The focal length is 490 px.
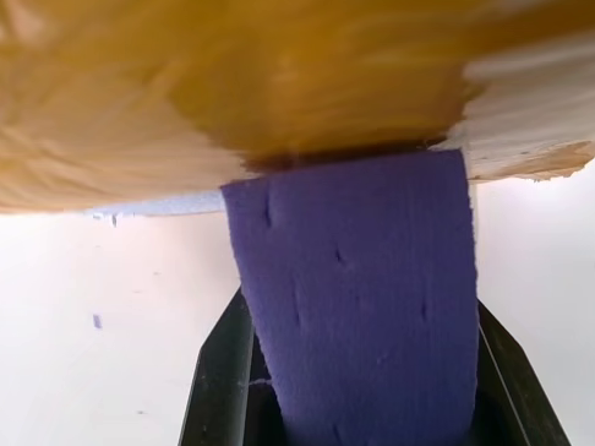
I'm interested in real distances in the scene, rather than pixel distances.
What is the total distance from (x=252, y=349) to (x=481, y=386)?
3.2 cm

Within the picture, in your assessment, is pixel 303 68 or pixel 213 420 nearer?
pixel 303 68

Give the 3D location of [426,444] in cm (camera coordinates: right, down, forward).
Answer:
(1.7, 2.8, 6.3)

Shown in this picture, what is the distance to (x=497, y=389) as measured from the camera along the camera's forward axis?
0.219 feet

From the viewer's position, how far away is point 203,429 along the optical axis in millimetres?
62

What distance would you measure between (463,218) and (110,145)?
0.041m

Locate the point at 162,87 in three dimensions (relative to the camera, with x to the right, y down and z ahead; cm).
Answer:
(-1.2, -1.2, 4.3)

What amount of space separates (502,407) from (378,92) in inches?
1.81

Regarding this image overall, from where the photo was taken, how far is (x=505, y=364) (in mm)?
70

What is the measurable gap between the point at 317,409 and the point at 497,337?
0.031 meters

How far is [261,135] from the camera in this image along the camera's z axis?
0.167 ft

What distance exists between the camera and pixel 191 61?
0.130 ft

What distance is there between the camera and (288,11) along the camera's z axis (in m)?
0.035

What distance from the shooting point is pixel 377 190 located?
54mm

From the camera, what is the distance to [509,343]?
0.073 meters

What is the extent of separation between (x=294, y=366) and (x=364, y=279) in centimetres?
1.4

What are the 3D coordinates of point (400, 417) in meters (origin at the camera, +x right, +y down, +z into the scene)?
(0.013, 0.024, 0.061)

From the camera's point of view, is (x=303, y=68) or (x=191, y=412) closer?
(x=303, y=68)

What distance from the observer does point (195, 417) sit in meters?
0.063

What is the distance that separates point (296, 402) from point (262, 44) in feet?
0.142
